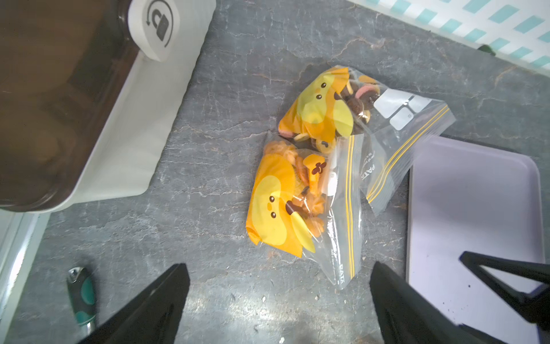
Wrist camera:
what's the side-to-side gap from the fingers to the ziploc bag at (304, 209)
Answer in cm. 3.4 to the right
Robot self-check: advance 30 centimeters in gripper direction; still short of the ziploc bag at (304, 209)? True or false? False.
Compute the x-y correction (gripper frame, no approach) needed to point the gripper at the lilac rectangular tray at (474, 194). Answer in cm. 35.6 to the right and 11.1 down
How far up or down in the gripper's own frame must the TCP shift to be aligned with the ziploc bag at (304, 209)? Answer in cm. 6.9 down
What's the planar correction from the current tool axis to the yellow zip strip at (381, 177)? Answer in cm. 13.2 to the right and 3.4 down
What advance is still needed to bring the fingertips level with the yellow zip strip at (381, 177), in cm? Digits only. 15.1
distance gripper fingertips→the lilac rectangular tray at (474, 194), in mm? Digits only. 437
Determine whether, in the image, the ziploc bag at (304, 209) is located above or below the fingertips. Above.
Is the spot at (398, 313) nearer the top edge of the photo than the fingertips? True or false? False.
